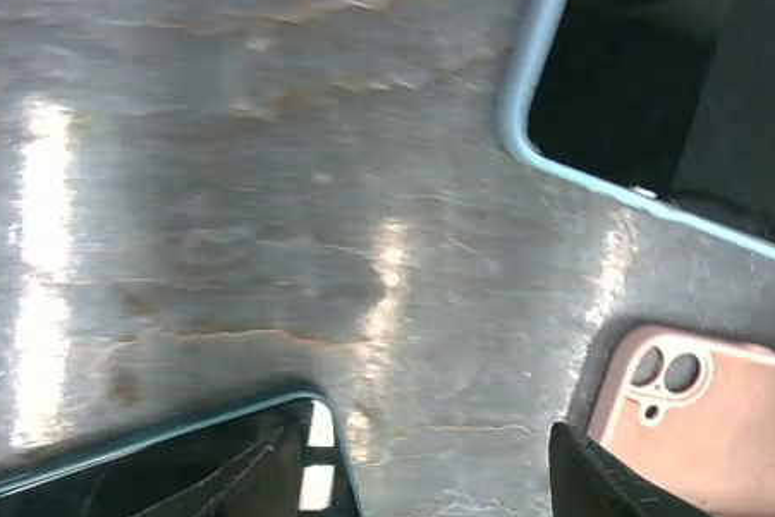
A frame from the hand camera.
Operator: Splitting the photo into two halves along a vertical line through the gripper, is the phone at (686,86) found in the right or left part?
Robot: Right.
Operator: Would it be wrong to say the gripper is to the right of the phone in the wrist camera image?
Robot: Yes.
